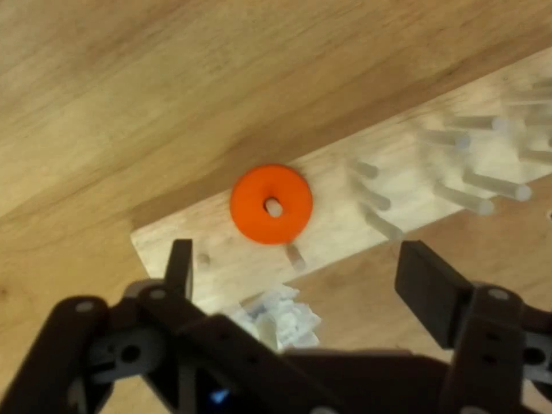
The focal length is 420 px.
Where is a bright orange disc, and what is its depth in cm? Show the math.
Pixel: (272, 181)
Endpoints: (230, 204), (312, 204)
Size in the image = 312 - 230 = 82 px
Physical size ~ 3.7 cm
Depth = focal length * physical size / size in the image = 420 * 3.7 / 82 = 19.0 cm
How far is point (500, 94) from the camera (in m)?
0.19
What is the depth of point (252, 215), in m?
0.19
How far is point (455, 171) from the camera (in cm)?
19.6
